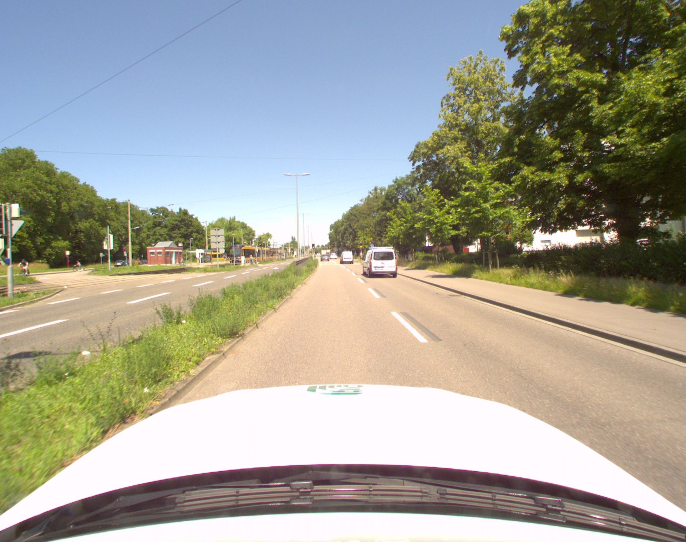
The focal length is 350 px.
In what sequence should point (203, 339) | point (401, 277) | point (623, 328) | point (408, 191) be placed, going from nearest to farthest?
point (203, 339) → point (623, 328) → point (401, 277) → point (408, 191)

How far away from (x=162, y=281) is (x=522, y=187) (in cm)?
2151

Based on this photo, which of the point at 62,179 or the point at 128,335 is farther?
the point at 62,179

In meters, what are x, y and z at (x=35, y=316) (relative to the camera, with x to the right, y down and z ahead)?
(-8.84, 1.28, 9.67)

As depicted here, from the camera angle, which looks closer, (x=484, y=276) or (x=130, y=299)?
(x=130, y=299)

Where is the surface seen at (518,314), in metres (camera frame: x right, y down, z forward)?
(4.21, 1.03, 8.56)

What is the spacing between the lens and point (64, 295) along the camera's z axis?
47.9 feet

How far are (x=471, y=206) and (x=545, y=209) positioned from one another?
440cm

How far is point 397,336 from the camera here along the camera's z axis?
21.4 ft

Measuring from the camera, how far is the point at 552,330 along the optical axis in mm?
6825

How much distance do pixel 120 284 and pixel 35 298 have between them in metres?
6.64

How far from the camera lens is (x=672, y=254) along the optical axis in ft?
39.0

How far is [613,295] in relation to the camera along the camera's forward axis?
943cm

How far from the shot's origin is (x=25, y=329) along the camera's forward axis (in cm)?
774

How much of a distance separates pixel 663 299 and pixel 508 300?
3221 mm

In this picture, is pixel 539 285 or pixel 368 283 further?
pixel 368 283

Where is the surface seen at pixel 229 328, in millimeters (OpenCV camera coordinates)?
(-1972, 978, 5966)

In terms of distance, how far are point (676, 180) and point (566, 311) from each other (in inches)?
488

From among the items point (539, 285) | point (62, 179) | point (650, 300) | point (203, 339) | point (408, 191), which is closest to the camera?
point (203, 339)

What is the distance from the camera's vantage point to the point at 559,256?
17711mm

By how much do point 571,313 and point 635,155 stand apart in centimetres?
1031

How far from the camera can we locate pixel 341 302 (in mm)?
10860

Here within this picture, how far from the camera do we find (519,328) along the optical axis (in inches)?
275
